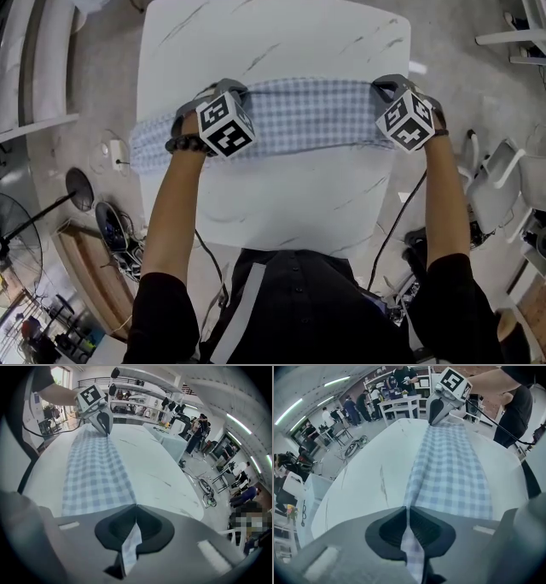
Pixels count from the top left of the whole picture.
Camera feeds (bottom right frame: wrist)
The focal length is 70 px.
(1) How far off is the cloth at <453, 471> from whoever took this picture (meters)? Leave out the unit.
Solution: 0.150
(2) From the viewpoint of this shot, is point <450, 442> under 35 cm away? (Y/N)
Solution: Y
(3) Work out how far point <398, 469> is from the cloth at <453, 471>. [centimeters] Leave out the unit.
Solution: 12.9
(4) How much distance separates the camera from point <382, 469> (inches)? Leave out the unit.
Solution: 7.2
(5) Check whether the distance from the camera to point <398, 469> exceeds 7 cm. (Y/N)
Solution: Y
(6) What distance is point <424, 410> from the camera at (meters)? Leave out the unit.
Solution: 2.350
